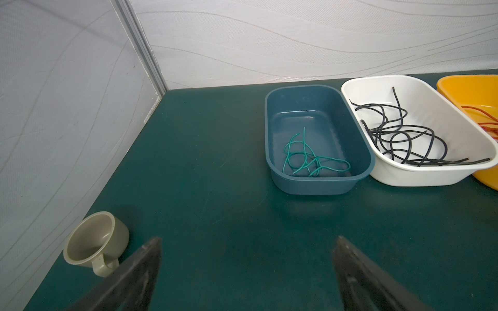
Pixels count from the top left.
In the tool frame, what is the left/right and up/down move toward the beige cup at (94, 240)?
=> 0.237 meters to the left, 0.155 meters down
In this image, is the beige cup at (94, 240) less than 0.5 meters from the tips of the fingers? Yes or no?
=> yes
